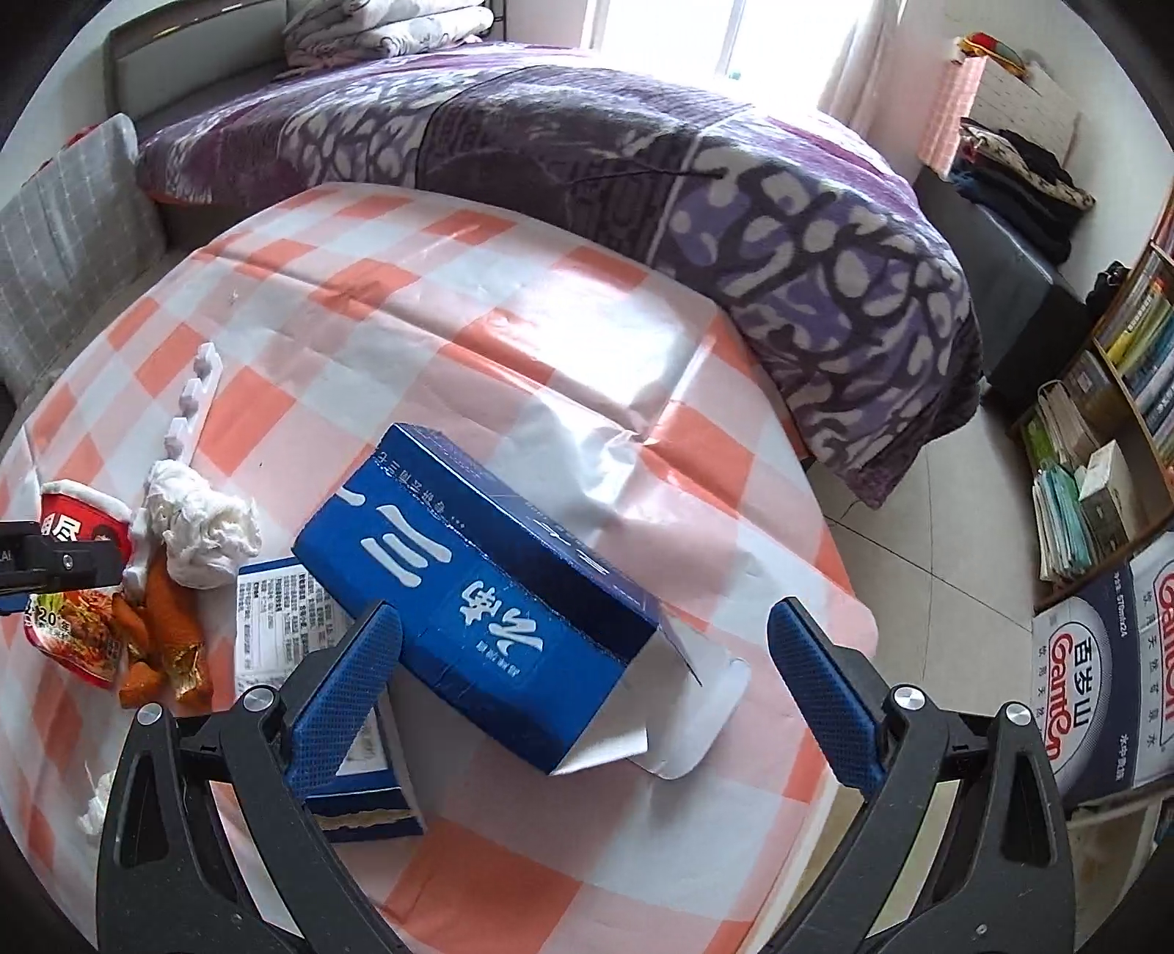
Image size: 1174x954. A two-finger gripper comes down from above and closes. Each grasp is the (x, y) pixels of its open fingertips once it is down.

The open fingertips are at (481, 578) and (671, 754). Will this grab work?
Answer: No

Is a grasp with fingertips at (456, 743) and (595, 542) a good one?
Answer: Yes

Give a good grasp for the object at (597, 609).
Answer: [[434, 733], [584, 531]]

